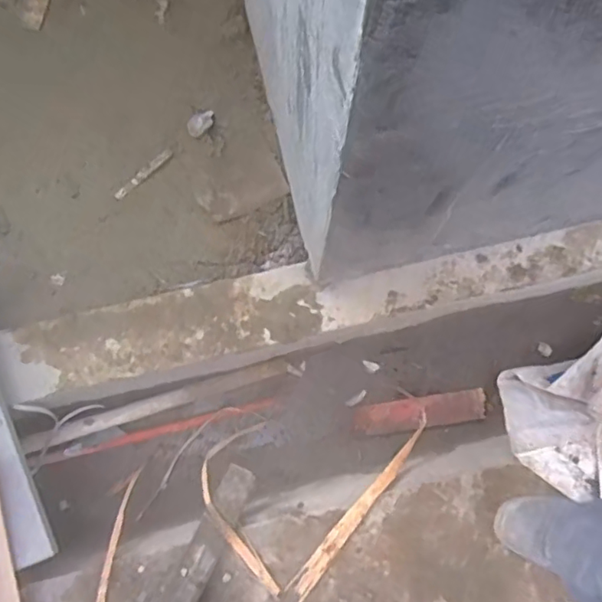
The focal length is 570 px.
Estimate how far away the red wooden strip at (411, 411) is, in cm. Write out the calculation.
Opposite edges: (352, 422), (485, 402)
True size ≈ 28.2 cm
Size in the image = √((485 - 352)² + (422 - 402)²) = 134 px
Distance = focal length × true size / size in the image = 570 × 28.2 / 134 = 120.0 cm
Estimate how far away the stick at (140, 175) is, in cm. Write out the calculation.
Opposite edges: (115, 198), (171, 151)
True size ≈ 14.3 cm
Size in the image = √((171 - 115)² + (198 - 151)²) = 73 px
Distance = focal length × true size / size in the image = 570 × 14.3 / 73 = 111.7 cm
